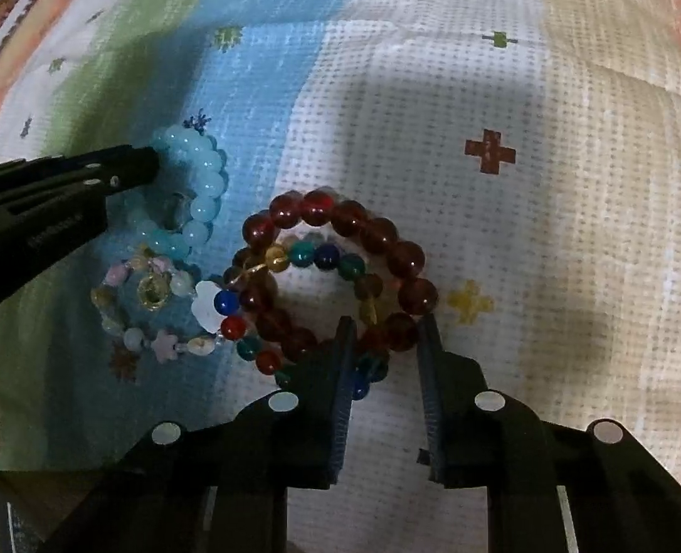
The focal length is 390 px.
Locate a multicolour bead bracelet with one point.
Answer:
[325, 258]

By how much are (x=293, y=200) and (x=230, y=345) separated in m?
0.06

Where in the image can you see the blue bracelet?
[200,185]

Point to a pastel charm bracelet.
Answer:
[154,303]

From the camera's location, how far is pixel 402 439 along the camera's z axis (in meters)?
0.12

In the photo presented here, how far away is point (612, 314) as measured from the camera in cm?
11.3

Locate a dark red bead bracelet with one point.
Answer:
[368,241]

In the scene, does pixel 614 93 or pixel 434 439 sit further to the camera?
pixel 614 93

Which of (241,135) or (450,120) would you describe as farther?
(241,135)

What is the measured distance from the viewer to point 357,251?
0.14 metres

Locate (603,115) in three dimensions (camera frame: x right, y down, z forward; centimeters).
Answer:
(11.0, -6.7, 12.5)

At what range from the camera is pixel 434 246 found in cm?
13.3

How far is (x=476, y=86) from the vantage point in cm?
13.9

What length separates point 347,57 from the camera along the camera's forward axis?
0.515 ft

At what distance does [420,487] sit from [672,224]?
0.14 metres

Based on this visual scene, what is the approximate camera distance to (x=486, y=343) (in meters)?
0.12

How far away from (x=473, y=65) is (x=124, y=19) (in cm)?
26.6

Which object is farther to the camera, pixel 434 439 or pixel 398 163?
pixel 398 163

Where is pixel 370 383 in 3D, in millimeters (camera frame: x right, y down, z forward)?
(10, 37, 129)

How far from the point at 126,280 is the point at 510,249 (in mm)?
165

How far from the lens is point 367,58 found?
6.06 inches
